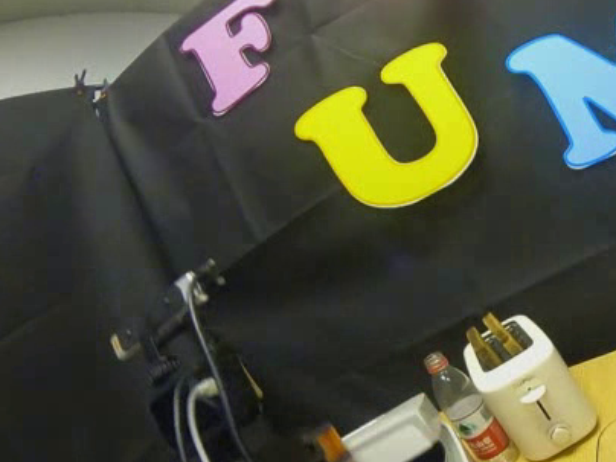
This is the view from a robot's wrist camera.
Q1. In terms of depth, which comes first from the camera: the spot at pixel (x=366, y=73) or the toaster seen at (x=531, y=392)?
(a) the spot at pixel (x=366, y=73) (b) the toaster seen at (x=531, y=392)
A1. b

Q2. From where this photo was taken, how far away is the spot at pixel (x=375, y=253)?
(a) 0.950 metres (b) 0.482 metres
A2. a

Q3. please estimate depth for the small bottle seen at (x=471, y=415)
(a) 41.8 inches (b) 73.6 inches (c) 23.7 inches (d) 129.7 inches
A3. c

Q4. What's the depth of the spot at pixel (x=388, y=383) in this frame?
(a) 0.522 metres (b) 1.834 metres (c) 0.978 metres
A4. c

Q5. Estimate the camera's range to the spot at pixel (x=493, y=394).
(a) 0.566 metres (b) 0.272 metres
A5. a

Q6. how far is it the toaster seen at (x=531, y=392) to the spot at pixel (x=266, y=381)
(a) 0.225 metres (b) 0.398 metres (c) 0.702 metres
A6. c

